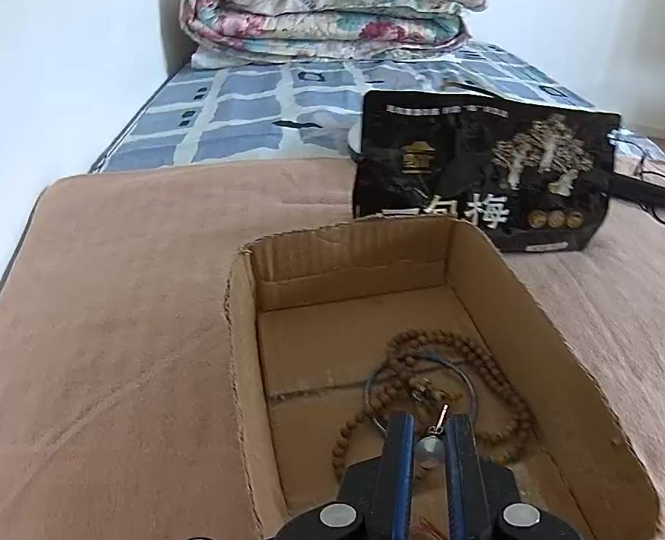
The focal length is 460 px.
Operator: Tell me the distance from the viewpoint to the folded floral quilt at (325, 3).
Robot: Approximately 96.8 centimeters.
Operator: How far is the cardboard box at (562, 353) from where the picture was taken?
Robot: Approximately 22.7 centimeters.
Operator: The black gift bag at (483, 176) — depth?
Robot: Approximately 36.3 centimeters.
